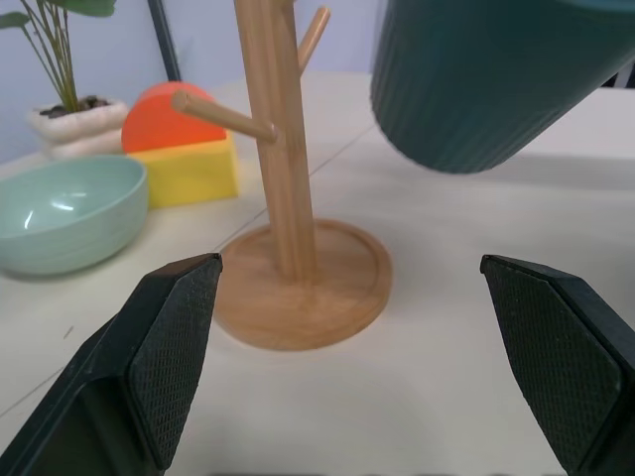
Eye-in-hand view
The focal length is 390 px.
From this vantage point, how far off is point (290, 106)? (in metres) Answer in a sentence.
Looking through the camera, point (290, 106) is about 0.200 metres away.
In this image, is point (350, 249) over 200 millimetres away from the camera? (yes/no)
Yes.
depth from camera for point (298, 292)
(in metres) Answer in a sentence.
From where the picture was taken, point (298, 292) is about 0.253 metres away.
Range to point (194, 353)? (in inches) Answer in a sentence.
The range from the camera to point (194, 353) is 3.2 inches.
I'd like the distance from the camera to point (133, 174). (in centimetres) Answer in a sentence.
Point (133, 174) appears at a camera distance of 34.5 centimetres.
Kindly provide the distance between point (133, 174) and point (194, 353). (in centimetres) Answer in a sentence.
The Euclidean distance from point (133, 174) to point (194, 353) measures 31.0 centimetres.
